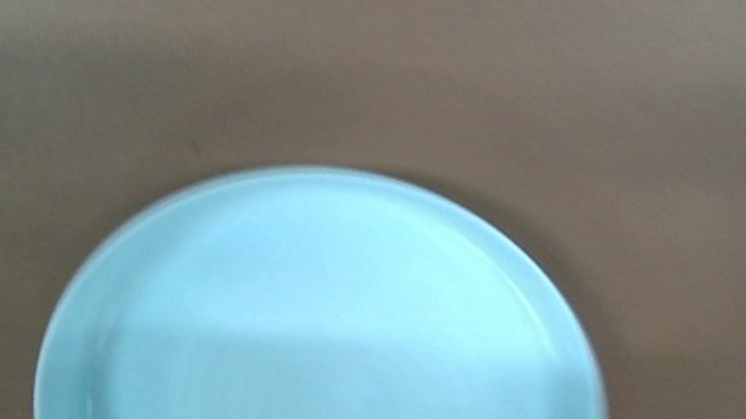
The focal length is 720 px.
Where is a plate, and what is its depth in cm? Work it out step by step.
Location: (296, 336)
Edge pixels: (35, 415), (572, 312)
Size in pixels = sqrt((572 - 35)^2 + (415 - 312)^2) = 547 px
Real size: about 17.4 cm
Depth = focal length * real size / size in pixels = 720 * 17.4 / 547 = 22.9 cm
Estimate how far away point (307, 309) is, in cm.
23.4
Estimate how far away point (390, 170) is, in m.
0.224
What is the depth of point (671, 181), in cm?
22.9
